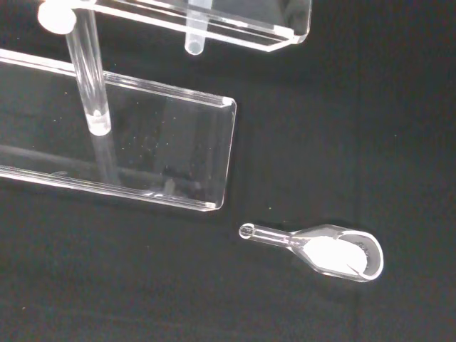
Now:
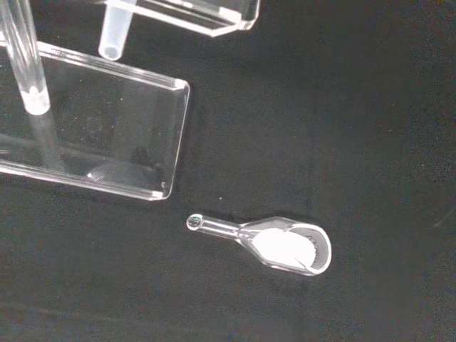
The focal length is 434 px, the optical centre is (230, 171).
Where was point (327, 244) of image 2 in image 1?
[379, 251]
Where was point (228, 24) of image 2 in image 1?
[282, 40]
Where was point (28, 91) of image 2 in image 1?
[92, 114]
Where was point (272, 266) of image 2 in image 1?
[324, 273]
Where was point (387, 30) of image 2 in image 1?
[427, 40]
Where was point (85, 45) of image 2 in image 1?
[139, 71]
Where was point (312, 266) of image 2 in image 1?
[364, 272]
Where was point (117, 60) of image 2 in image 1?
[169, 83]
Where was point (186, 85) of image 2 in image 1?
[233, 102]
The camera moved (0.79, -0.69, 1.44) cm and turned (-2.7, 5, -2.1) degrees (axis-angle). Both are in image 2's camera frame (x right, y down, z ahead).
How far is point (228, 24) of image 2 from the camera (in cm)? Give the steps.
In image 1: (282, 40)
Lens distortion: small
Corrected for the turn = (282, 40) rotated by (2.7, -5, 2.1) degrees = (250, 20)
Disparity in x = 250 - 228 = 22 px
Pixels from centre = 250 - 230 = 20 px
Depth = (focal length * move right - pixels from centre * move ahead) / disparity = (434 * 0.79 - 20 * 1.44) / 22 = (342.86 - 28.8) / 22 = 314.06 / 22 = 14.3 cm
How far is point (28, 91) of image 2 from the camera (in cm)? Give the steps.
In image 1: (92, 114)
Lens distortion: small
Corrected for the turn = (92, 114) rotated by (2.7, -5, 2.1) degrees = (50, 85)
Disparity in x = 50 - 28 = 22 px
Pixels from centre = 50 - 230 = -180 px
Depth = (focal length * move right - pixels from centre * move ahead) / disparity = (434 * 0.79 - (-180) * 1.44) / 22 = (342.86 - (-259.2)) / 22 = 602.06 / 22 = 27.4 cm
